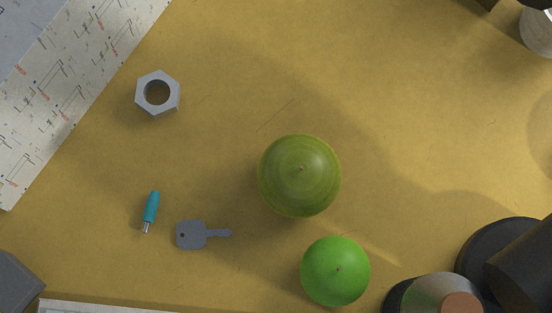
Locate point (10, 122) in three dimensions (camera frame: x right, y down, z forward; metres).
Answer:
(-0.205, -0.026, 0.656)

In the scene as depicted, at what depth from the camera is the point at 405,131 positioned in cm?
80.6

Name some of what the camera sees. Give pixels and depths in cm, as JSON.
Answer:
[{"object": "key", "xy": [196, 234], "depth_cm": 77.9}, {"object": "plug", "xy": [150, 210], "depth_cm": 77.5}, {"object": "nut", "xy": [151, 82], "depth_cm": 79.4}]

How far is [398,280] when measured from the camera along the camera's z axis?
30.70 inches

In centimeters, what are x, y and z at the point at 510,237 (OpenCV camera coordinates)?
(20.7, 7.1, 75.5)

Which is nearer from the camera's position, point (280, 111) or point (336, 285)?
point (336, 285)

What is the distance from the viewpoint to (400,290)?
0.702m

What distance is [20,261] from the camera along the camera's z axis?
771mm

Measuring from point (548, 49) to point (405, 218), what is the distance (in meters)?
0.205

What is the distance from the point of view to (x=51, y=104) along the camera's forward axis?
71.0 centimetres

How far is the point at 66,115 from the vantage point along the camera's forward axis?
29.86 inches

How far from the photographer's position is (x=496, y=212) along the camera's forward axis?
794mm

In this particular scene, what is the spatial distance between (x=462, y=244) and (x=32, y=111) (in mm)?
399

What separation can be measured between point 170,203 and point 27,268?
5.54 inches

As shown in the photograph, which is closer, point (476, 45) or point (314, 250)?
point (314, 250)

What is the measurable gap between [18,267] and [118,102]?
0.583ft

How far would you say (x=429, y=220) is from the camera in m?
0.791

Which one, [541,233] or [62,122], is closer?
[541,233]
